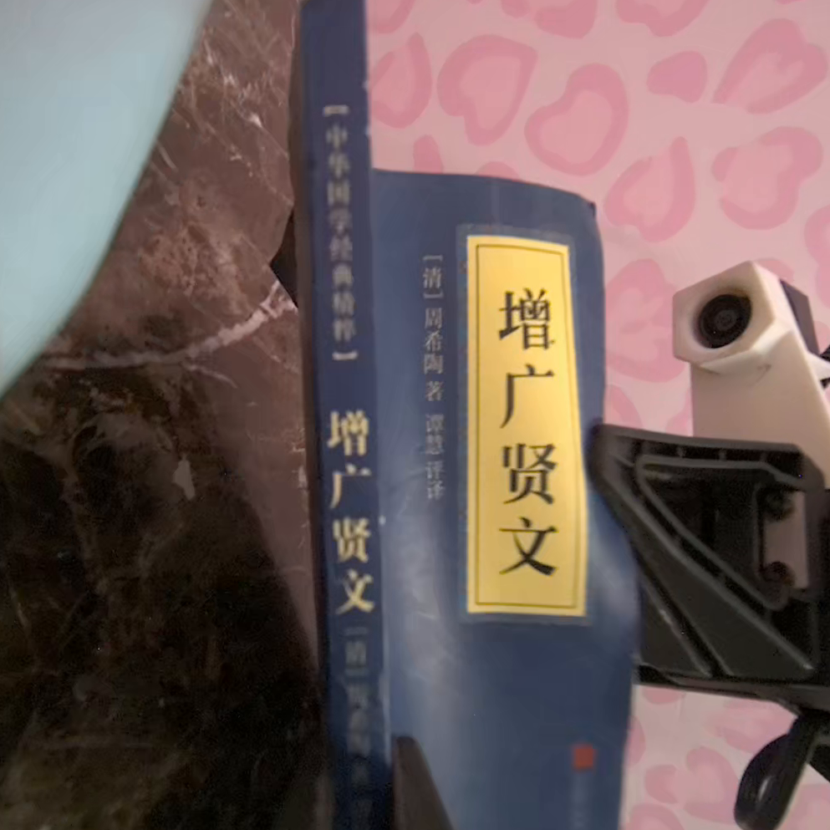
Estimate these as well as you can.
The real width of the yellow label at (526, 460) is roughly 0.031 metres.
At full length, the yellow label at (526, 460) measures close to 0.093 metres.
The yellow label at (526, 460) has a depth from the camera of 0.144 metres.
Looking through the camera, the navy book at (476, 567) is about 0.139 metres away.
